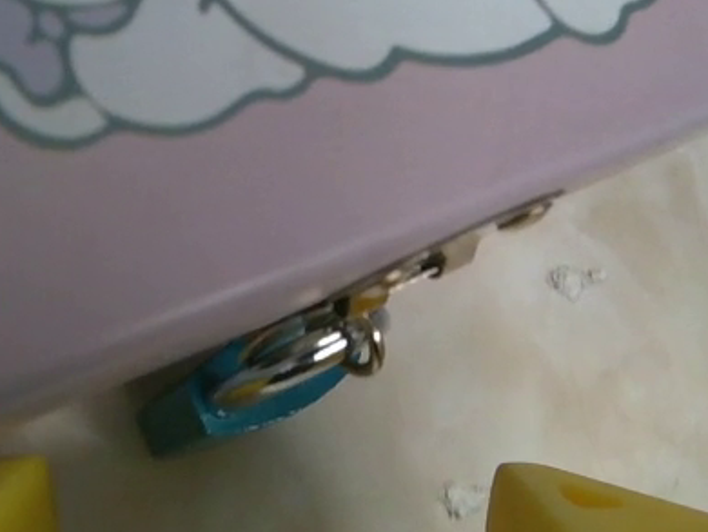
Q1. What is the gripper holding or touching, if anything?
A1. Nothing that can be seen

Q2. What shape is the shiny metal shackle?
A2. A curved loop

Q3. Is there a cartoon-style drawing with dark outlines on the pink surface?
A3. Yes, there is

